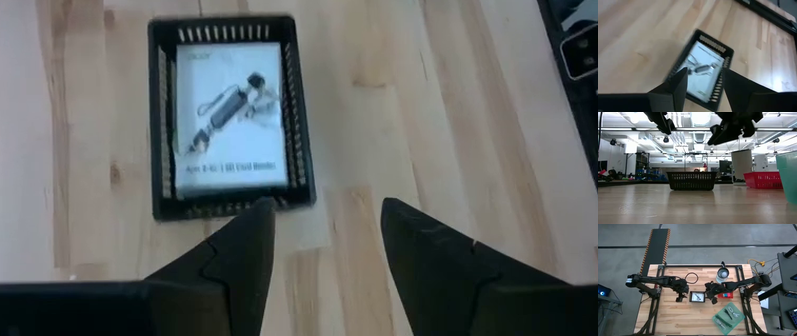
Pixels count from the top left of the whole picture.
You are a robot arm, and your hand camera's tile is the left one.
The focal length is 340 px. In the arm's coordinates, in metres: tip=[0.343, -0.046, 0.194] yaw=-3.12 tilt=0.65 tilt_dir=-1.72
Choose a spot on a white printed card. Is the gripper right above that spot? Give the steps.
White printed card: at (228, 118)
Where the gripper would land: (284, 237)
Error right in the picture ≈ -0.048 m
Error up in the picture ≈ 0.086 m
Picture right, in the arm's axes = (cos(yaw), sin(yaw)) = (cos(-3.12), sin(-3.12)) = (-1.000, -0.022)
Picture up, in the arm's axes = (-sin(yaw), cos(yaw)) = (0.022, -1.000)
Move = error right * picture right + error up * picture up = -0.048 * (-1.000, -0.022) + 0.086 * (0.022, -1.000) = (0.050, -0.085) m
Goal = tip + move = (0.343, -0.046) + (0.050, -0.085) = (0.393, -0.131) m
Distance to move = sqrt(0.050^2 + (-0.085)^2) = 0.099 m
Lined up (within 0.02 m)? 0.099 >= 0.02, so no
